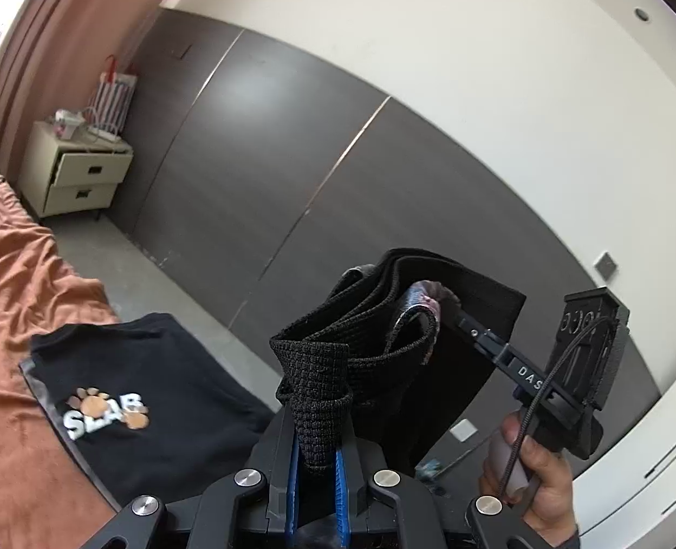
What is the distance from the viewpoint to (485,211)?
1.064 metres

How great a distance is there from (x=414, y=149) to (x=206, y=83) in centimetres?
90.9

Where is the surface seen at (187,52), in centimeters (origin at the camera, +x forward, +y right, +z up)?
(117.6, -65.2, 106.6)

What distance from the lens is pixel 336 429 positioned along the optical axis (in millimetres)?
91

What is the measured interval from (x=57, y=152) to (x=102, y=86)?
0.444 meters

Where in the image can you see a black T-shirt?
[138,400]

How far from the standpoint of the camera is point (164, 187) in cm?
131.8

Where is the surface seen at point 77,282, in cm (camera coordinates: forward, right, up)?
(49.0, -48.9, 0.5)

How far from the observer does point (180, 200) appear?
131.3 centimetres

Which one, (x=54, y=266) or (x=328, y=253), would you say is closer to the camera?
(x=54, y=266)

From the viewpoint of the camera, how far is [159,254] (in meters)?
1.387

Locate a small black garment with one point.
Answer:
(420, 362)

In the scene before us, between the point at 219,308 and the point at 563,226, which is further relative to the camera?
the point at 219,308

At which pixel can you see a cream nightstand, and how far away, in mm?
(78, 166), 1009 mm

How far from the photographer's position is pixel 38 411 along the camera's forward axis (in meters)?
0.280

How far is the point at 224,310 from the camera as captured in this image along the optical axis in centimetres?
136.0

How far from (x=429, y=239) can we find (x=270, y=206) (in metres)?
0.596

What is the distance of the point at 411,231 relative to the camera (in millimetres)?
1137

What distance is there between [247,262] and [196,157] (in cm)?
51.6

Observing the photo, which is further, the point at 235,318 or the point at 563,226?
the point at 235,318
